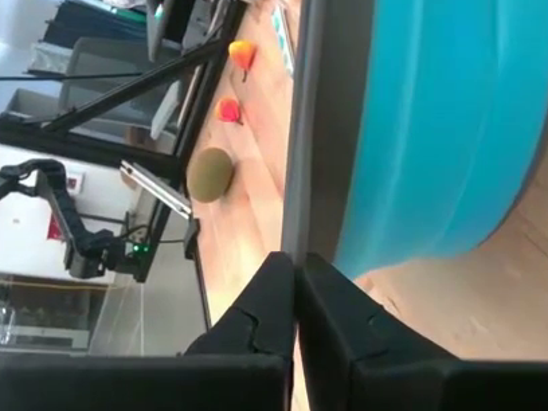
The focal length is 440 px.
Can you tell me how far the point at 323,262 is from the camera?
0.321 ft

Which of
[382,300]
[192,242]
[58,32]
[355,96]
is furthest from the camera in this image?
[58,32]

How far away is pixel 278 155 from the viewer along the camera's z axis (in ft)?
1.419

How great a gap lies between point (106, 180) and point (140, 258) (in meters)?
5.089

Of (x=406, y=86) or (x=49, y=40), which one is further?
(x=49, y=40)

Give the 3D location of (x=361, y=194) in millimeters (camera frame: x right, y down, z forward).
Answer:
(25, -3, 128)

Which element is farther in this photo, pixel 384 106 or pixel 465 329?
pixel 465 329

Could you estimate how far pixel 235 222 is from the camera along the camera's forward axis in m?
0.501

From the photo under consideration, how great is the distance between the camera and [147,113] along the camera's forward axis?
1756 mm

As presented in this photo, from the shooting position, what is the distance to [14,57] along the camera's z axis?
15.490ft

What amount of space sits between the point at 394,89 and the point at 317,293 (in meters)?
0.066

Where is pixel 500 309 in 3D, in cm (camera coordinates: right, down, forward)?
(10.0, 4.6, 19.8)

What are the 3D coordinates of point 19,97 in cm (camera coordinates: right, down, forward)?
(-281.7, -119.7, 466.6)

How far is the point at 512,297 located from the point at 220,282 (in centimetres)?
36.0

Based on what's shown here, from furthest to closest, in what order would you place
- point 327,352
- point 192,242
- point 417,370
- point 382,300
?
point 192,242, point 382,300, point 327,352, point 417,370

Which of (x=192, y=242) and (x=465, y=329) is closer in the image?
(x=465, y=329)

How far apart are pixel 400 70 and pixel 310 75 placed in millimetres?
25

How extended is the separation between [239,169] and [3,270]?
520.0 centimetres

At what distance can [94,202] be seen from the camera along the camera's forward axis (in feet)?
18.408

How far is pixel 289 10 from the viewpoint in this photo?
47.5 cm

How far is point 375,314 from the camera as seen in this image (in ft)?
0.236

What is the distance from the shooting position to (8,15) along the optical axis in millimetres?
4556

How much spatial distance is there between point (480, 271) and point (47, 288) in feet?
18.826
